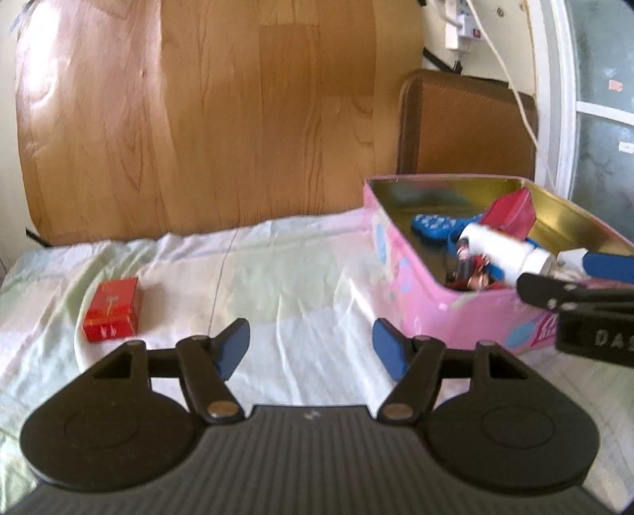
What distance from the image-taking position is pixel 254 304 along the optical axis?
28.5 cm

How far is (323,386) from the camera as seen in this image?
191 millimetres

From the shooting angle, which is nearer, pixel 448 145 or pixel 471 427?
pixel 471 427

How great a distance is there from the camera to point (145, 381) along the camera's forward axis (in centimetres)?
6.7

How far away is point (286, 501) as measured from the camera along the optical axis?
34 millimetres

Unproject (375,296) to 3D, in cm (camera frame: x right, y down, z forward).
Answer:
(6.1, 4.0, 27.0)

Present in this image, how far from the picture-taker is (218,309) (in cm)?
28.1

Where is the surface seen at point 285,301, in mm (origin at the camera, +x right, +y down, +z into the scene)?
(-24, 47, 286)

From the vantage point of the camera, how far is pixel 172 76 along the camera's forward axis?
346mm

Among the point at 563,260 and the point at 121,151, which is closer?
the point at 563,260

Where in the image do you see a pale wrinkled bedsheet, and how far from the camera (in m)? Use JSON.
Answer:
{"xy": [277, 285], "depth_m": 0.312}

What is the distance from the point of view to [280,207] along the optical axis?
1.594ft

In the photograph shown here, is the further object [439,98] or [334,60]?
[439,98]

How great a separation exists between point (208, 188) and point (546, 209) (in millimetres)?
554

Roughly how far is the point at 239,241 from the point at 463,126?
432 mm

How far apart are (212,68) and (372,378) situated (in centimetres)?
43.5

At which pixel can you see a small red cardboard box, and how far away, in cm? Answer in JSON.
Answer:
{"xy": [112, 309], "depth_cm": 24.4}

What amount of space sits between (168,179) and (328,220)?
0.264m

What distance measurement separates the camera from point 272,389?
191mm
